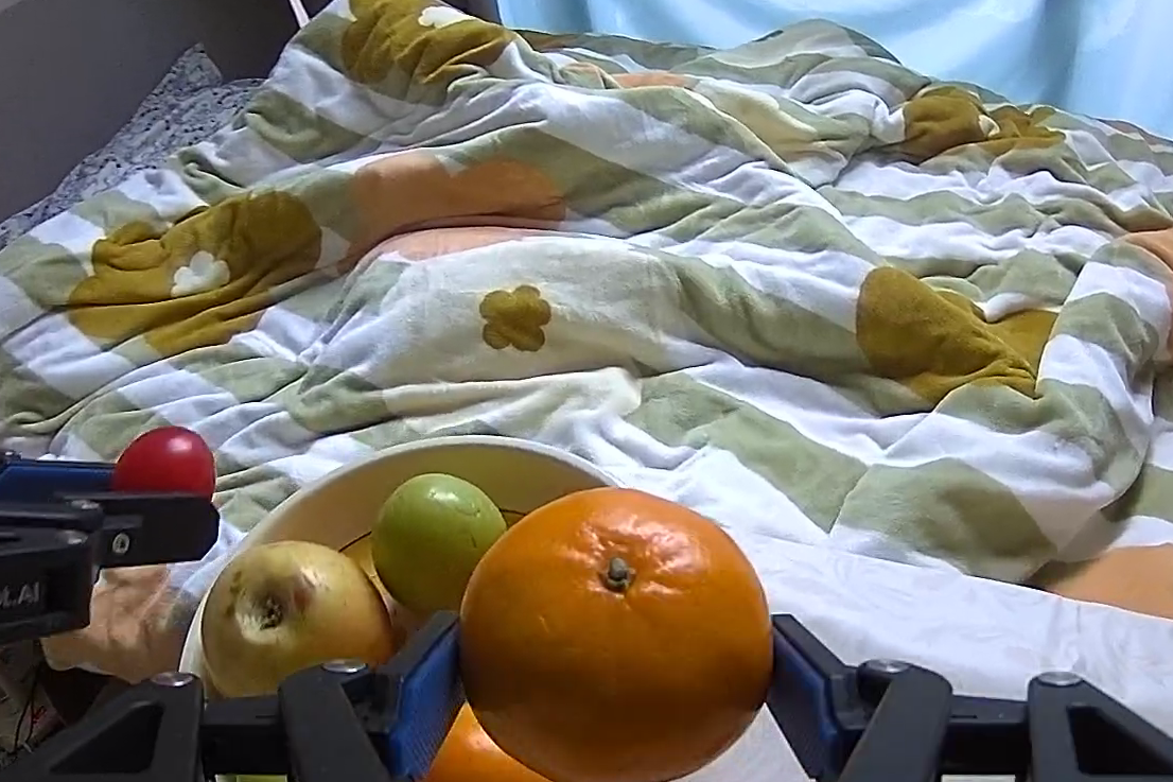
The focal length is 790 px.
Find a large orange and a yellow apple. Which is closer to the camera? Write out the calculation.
Large orange: pixel (613, 624), depth ≈ 11.9 cm
Yellow apple: pixel (290, 605), depth ≈ 24.3 cm
Compare the depths: 11.9 < 24.3
Closer to the camera: large orange
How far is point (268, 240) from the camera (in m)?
0.823
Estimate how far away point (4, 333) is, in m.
0.681
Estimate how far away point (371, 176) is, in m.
0.802
